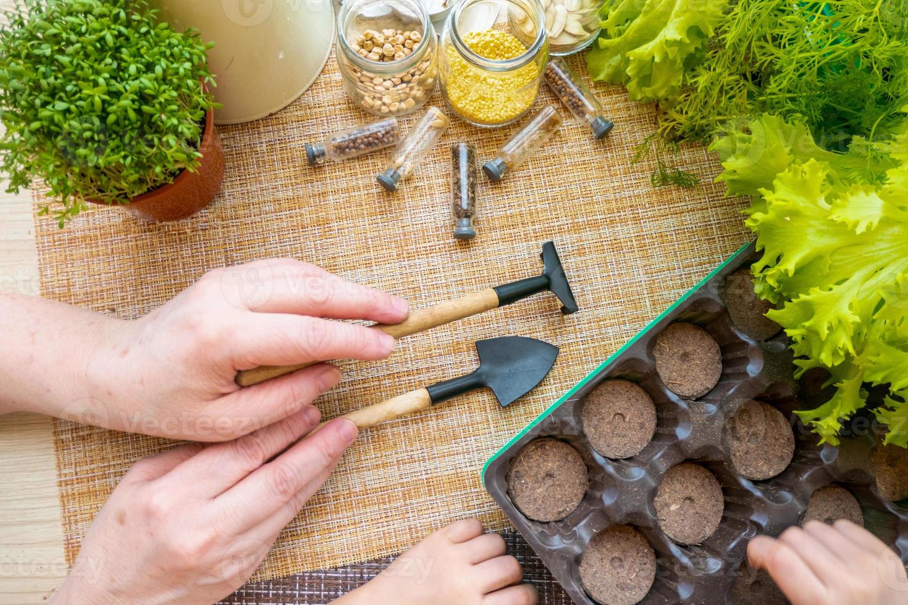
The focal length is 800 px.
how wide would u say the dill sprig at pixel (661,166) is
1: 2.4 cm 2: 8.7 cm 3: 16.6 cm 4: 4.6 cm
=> 1: 2.4 cm
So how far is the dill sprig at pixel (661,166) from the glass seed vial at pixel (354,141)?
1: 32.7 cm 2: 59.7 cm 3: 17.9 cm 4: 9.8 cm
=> 3: 17.9 cm
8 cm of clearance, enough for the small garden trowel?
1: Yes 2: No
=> 1: Yes
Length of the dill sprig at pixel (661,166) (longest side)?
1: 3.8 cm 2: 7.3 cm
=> 1: 3.8 cm
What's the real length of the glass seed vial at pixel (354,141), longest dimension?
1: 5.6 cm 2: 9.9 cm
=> 1: 5.6 cm
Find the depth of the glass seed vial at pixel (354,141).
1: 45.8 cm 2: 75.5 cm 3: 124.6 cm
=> 1: 45.8 cm
